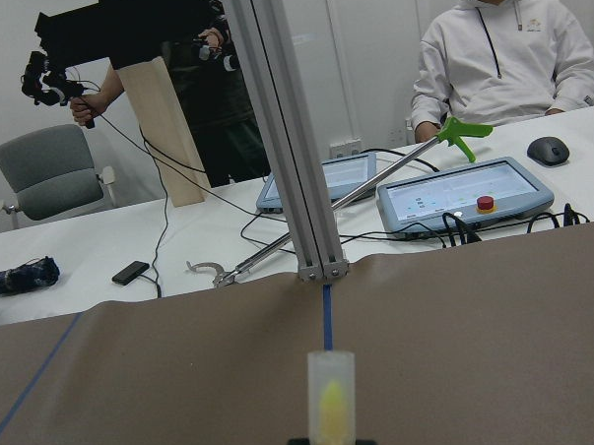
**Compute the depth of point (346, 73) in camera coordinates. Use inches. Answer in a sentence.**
Point (346, 73) sits about 93.4 in away.

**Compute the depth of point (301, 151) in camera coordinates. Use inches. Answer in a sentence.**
Point (301, 151) sits about 21.6 in away.

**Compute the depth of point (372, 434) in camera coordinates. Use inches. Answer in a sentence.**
Point (372, 434) sits about 16.4 in away.

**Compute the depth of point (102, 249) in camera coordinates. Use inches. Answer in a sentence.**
Point (102, 249) sits about 45.9 in away.

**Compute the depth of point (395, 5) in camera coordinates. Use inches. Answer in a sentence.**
Point (395, 5) sits about 87.3 in away.

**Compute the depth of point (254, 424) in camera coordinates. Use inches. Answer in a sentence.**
Point (254, 424) sits about 18.0 in away.

